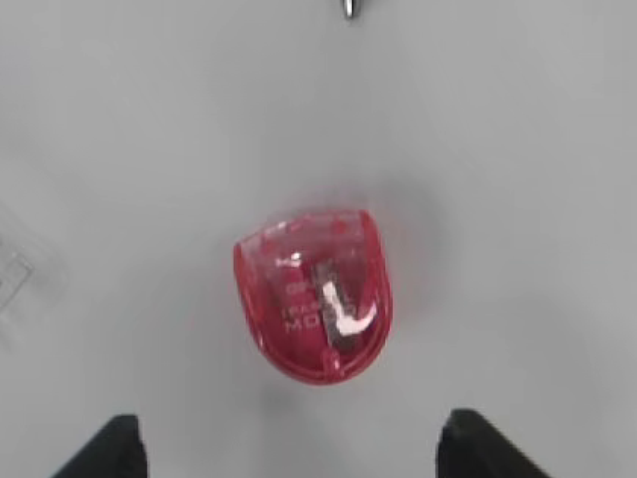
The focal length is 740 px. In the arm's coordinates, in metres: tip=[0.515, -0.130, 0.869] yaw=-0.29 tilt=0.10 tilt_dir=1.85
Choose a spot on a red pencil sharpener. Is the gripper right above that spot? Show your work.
Red pencil sharpener: at (313, 276)
Where the gripper would land: (296, 297)
Offset right in the picture ≈ 0.005 m
Offset up in the picture ≈ 0.006 m
Picture right, in the arm's axes = (cos(yaw), sin(yaw)) = (cos(-0.29), sin(-0.29)) = (0.958, -0.286)
Picture up, in the arm's axes = (-sin(yaw), cos(yaw)) = (0.286, 0.958)
Move = offset right × picture right + offset up × picture up = 0.005 × (0.958, -0.286) + 0.006 × (0.286, 0.958) = (0.007, 0.004) m
Goal = tip + move = (0.515, -0.130) + (0.007, 0.004) = (0.522, -0.126) m
Length of the move = √(0.007² + 0.004²) = 0.008 m
Lined up (within 0.02 m)? 0.008 < 0.02, so yes
